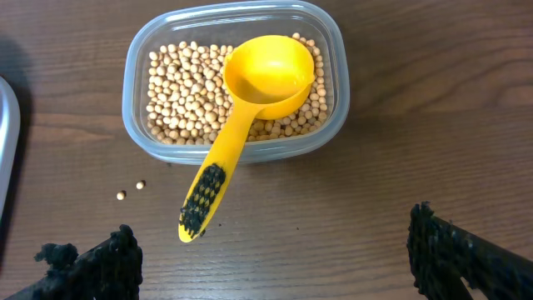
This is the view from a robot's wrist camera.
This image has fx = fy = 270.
Q: lateral offset of the bowl at (x=228, y=23) from the end effector's fingertips. A rough figure will do. The left-right offset of the bowl at (x=228, y=23) with respect to the end effector is 3 centimetres to the left.
what in-plane offset gets the end effector aligned with the scoop in the wrist cam view
A rough figure will do. Relative to where the gripper currently aims, the scoop lies 0 centimetres to the right and 3 centimetres up.
In the wrist camera's image, what's the vertical gap between the bowl at (x=228, y=23) and the gripper's pointing direction? A rough figure will do. According to the wrist camera, the bowl at (x=228, y=23) sits relative to the claw's center line at 7 centimetres up.
